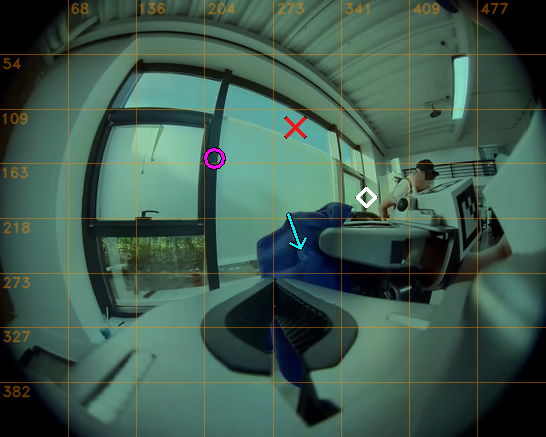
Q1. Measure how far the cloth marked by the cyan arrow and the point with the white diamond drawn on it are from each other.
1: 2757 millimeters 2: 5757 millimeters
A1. 1

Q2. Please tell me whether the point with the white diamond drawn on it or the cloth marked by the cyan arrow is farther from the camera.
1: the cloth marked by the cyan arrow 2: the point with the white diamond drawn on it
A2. 2

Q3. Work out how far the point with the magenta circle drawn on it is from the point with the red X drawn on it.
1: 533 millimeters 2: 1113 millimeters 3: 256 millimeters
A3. 2

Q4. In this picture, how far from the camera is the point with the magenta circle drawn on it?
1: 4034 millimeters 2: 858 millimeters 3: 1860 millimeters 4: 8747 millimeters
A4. 2

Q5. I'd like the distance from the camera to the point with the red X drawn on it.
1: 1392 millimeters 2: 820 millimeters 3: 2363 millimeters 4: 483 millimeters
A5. 1

